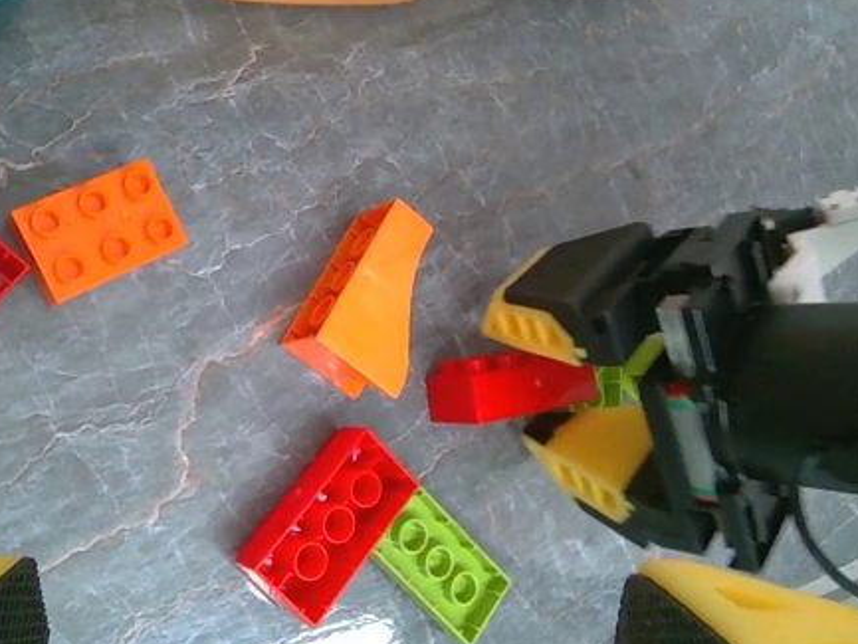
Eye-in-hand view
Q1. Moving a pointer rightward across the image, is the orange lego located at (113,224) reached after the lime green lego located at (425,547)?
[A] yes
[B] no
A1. B

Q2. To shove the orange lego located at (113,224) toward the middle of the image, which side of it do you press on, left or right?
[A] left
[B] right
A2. A

